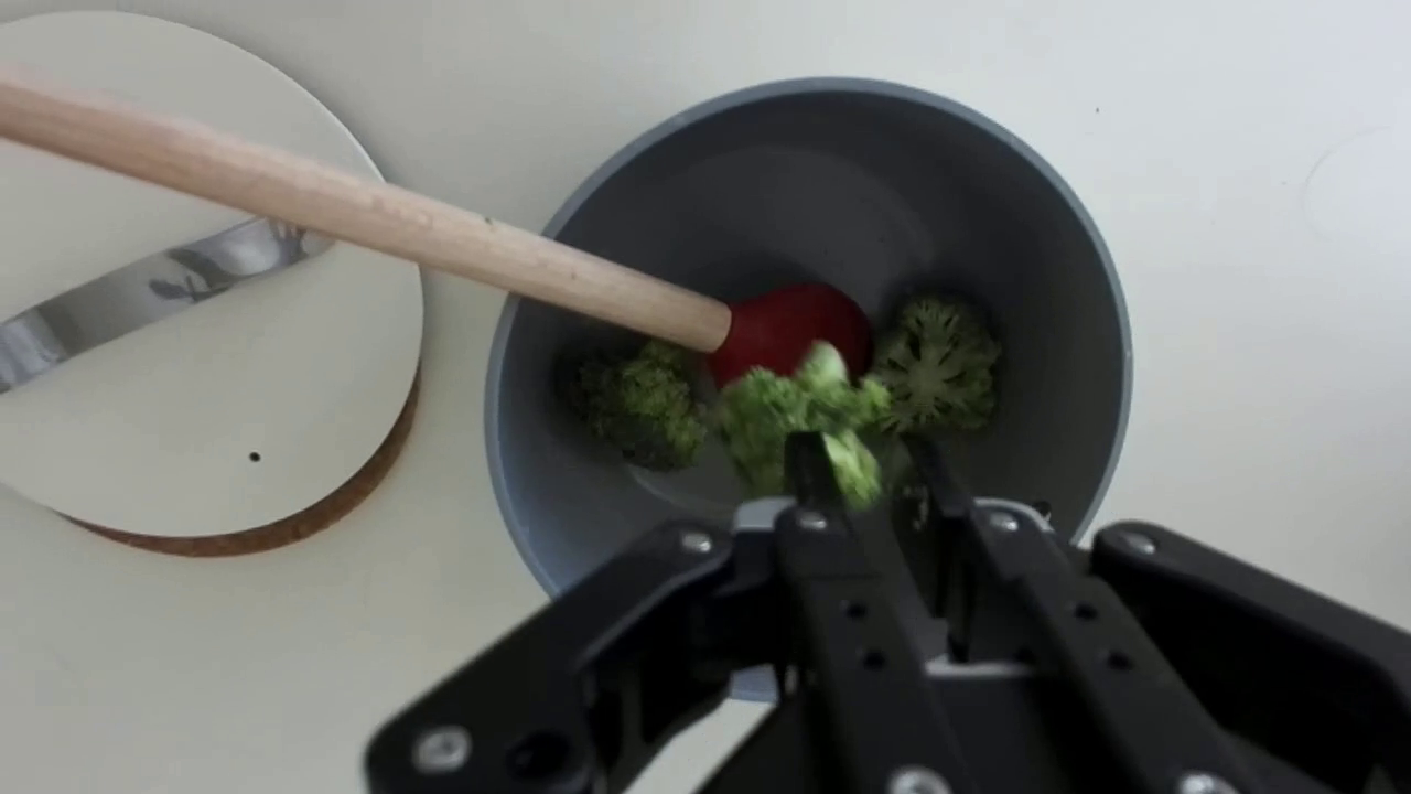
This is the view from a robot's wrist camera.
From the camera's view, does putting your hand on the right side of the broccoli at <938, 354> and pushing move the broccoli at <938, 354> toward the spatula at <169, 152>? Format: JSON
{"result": "yes"}
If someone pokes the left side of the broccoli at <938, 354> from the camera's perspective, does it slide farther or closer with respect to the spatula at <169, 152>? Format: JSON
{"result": "farther"}
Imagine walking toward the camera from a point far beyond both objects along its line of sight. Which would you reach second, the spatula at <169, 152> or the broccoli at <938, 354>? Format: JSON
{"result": "the spatula"}
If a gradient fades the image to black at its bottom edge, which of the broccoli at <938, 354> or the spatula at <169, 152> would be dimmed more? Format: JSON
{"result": "the broccoli"}
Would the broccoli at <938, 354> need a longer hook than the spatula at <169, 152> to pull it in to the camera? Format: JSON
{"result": "yes"}
